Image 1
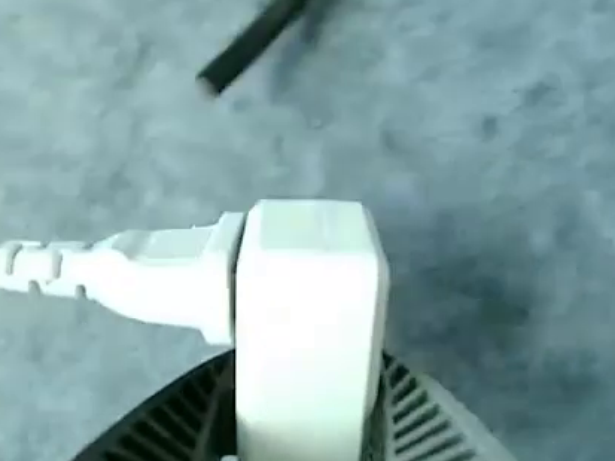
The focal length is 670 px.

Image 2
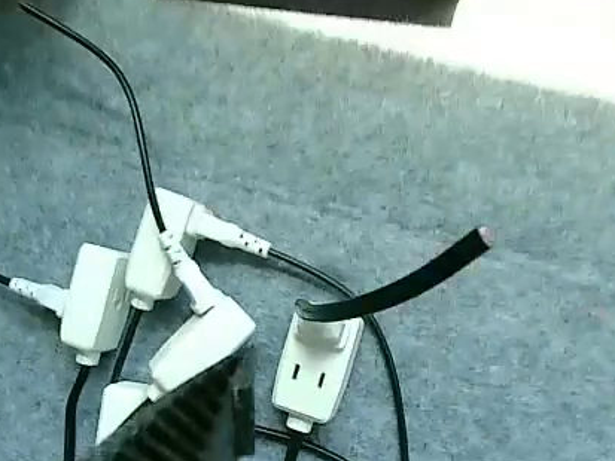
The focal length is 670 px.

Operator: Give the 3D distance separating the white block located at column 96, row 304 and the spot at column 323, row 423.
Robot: Around 11.9 cm, point to point.
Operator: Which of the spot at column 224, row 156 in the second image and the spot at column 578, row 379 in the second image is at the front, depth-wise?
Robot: The spot at column 578, row 379 in the second image sits closer.
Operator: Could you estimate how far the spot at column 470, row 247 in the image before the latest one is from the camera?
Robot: It's about 14.8 cm away.
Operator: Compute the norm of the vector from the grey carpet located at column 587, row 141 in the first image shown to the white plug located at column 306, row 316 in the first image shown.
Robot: Around 7.4 cm, point to point.
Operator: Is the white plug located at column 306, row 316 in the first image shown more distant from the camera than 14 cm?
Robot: No
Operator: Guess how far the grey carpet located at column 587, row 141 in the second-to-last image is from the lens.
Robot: Maybe 13.8 cm.
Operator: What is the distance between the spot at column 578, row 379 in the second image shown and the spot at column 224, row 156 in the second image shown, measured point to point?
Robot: Just about 19.1 cm.
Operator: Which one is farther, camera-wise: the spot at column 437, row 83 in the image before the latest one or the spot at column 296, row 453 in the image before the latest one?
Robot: My answer is the spot at column 437, row 83 in the image before the latest one.
